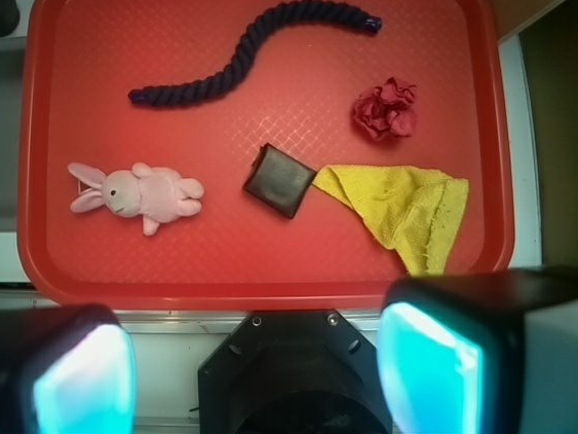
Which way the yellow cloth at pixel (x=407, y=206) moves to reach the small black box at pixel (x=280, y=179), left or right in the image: left.
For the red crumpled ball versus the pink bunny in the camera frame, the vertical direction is up.
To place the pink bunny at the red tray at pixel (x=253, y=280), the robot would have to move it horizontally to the right in the image.
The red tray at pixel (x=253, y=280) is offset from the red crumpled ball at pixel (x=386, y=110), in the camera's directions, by 4.0 inches to the left, 5.1 inches down and 0.5 inches forward.
